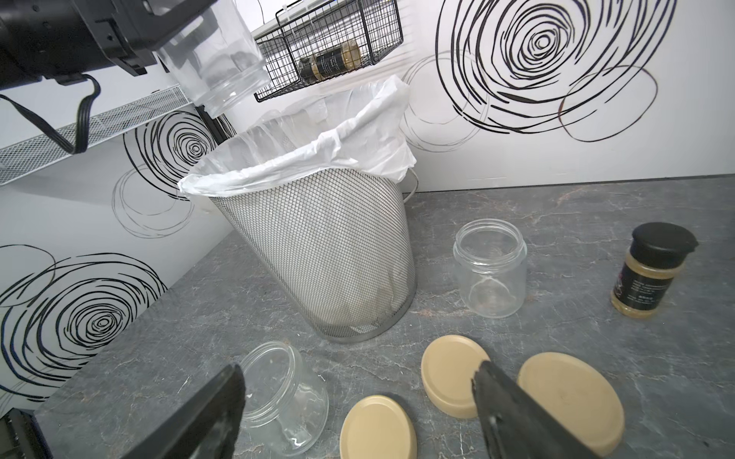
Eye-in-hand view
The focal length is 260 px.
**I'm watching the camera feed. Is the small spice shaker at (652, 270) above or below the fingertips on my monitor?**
In the photo, the small spice shaker at (652, 270) is above the fingertips.

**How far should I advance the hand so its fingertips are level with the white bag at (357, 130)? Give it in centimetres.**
18.4 centimetres ahead.

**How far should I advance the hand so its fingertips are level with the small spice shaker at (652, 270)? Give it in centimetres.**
15.2 centimetres ahead.

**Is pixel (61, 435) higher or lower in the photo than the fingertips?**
Pixel (61, 435) is lower in the photo.

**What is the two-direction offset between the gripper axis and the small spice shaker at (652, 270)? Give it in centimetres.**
Shift 29.2 centimetres to the right and 6.2 centimetres down.

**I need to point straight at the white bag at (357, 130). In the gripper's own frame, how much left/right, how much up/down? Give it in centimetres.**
In the end effector's frame, pointing the fingers straight at the white bag at (357, 130) calls for a shift of 0.4 centimetres to the left and 5.8 centimetres up.

